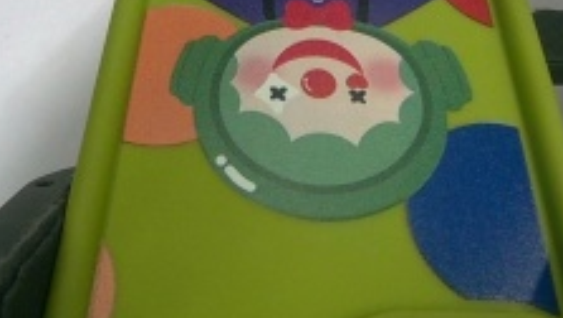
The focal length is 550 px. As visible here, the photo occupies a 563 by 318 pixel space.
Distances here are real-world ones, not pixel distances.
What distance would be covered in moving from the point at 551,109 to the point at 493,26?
18mm

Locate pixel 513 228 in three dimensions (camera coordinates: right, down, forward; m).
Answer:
(0.030, 0.009, 0.072)

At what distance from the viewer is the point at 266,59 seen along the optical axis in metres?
0.08

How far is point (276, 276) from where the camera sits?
0.07 m

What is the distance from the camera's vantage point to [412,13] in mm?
88

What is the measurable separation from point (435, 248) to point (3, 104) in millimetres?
164

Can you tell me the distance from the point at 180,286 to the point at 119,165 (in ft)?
0.06

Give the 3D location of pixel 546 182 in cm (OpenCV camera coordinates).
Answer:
(3.5, 0.3, 7.4)

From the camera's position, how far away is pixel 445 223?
7.2cm

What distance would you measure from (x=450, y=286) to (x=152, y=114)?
4.6 centimetres

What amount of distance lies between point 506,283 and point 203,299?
0.04 meters

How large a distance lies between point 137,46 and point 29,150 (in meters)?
0.12

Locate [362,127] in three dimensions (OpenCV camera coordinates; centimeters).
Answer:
(1.1, -0.4, 7.7)

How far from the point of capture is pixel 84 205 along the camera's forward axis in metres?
0.07

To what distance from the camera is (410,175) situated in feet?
0.24

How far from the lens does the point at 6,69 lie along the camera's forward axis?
0.19 m

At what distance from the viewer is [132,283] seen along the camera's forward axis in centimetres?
6.6

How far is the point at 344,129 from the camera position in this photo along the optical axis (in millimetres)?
77
